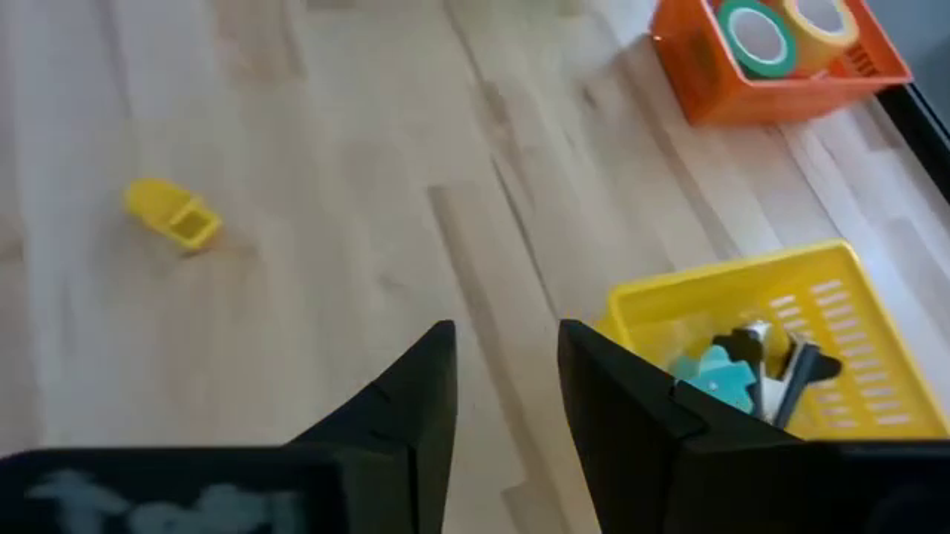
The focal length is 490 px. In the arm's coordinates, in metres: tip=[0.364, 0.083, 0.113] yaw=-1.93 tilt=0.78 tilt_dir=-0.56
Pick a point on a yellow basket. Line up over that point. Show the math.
Yellow basket: pixel (799, 288)
Going straight down, the gripper lands at: (443, 409)
Error right in the image ≈ 0.193 m
Error up in the image ≈ 0.067 m
Image right, in the arm's axes = (cos(yaw), sin(yaw)) = (cos(-1.93), sin(-1.93)) = (-0.352, -0.936)
Image up, in the arm's axes = (-sin(yaw), cos(yaw)) = (0.936, -0.352)
Move = error right · image right + error up · image up = 0.193 · (-0.352, -0.936) + 0.067 · (0.936, -0.352) = (-0.005, -0.204) m
Goal = tip + move = (0.364, 0.083) + (-0.005, -0.204) = (0.359, -0.121) m
Distance to move = √((-0.005)² + (-0.204)²) = 0.204 m
Lined up before the move (within 0.02 m)? 0.204 ≥ 0.02, so no
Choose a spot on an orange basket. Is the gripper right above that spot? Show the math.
Orange basket: pixel (723, 98)
Going straight down, the gripper lands at: (443, 409)
Error right in the image ≈ 0.163 m
Error up in the image ≈ 0.185 m
Image right, in the arm's axes = (cos(yaw), sin(yaw)) = (cos(-1.93), sin(-1.93)) = (-0.352, -0.936)
Image up, in the arm's axes = (-sin(yaw), cos(yaw)) = (0.936, -0.352)
Move = error right · image right + error up · image up = 0.163 · (-0.352, -0.936) + 0.185 · (0.936, -0.352) = (0.116, -0.218) m
Goal = tip + move = (0.364, 0.083) + (0.116, -0.218) = (0.480, -0.135) m
Distance to move = √(0.116² + (-0.218)²) = 0.247 m
Lined up (within 0.02 m)? 0.247 ≥ 0.02, so no
